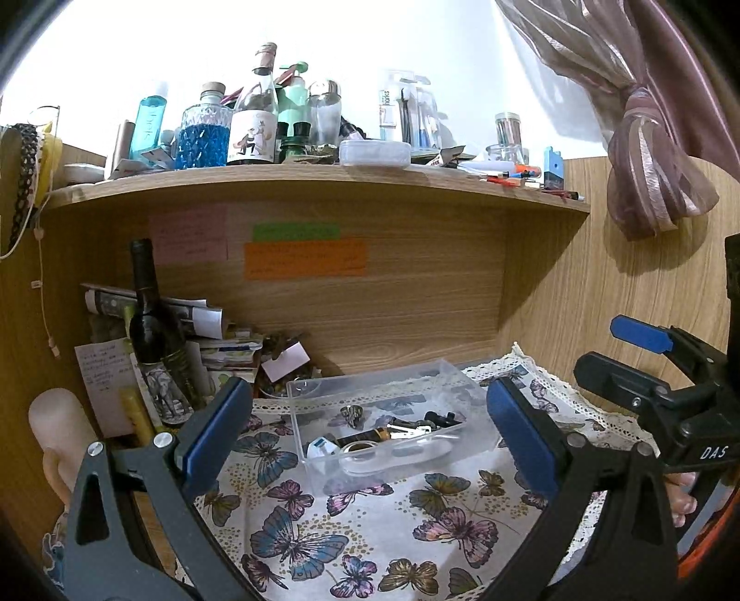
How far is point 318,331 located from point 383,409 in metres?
0.177

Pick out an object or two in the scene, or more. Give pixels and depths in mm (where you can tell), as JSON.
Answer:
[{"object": "clear plastic box", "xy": [472, 407]}, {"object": "battery", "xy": [370, 436]}, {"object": "wooden shelf", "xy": [324, 185]}, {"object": "curtain", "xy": [657, 153]}, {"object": "pale cup", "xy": [60, 426]}, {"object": "metal trinket", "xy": [353, 415], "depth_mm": 417}]

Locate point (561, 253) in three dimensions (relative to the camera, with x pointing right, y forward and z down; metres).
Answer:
(0.345, 0.422, -0.082)

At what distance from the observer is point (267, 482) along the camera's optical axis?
0.889 feet

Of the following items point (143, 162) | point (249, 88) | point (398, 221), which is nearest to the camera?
point (143, 162)

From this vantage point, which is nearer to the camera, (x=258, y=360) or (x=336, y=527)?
(x=336, y=527)

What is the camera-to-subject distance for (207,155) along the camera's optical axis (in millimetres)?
226

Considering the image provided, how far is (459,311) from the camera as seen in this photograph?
57.5 cm

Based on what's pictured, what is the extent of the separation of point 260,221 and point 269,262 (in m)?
0.069

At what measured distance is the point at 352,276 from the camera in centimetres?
49.1

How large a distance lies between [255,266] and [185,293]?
0.444 ft

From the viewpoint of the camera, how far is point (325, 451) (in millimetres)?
292

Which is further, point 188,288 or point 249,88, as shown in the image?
point 188,288

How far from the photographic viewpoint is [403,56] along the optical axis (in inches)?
16.39

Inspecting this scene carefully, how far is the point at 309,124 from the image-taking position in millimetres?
301

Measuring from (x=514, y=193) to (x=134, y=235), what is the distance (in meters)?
0.581

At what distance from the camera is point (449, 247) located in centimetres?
53.0

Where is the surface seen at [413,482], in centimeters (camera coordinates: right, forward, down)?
(5.3, 28.6, 22.0)
